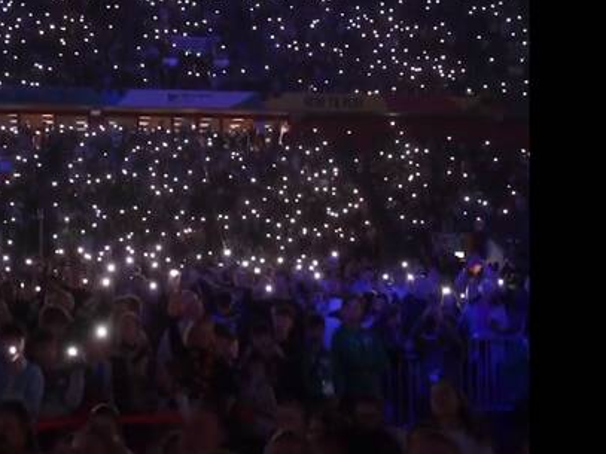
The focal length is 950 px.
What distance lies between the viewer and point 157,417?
10.6ft

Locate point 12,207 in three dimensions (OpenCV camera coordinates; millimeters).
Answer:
(-1059, -72, 3418)

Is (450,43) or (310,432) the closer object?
(310,432)

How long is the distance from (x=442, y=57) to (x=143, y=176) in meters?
1.29

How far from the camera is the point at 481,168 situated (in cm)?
382

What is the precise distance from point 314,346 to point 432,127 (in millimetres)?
1007

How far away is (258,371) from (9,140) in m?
1.23

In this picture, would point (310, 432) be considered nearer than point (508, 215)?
Yes

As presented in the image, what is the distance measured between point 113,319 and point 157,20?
117 cm

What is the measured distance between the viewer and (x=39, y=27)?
141 inches

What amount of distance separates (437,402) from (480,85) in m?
1.31

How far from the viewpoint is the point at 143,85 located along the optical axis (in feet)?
11.9

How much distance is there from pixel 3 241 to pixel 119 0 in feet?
3.45

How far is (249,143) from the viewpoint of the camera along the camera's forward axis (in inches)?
148

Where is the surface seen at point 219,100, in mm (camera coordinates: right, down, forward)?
(-323, -490, 3690)

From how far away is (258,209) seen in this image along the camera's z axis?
388 centimetres

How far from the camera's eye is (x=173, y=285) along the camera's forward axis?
3.65 meters

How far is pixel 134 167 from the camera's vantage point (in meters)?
3.69

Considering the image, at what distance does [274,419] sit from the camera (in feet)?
10.7

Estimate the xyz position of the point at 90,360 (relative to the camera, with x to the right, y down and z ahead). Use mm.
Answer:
(-742, 467, 3260)
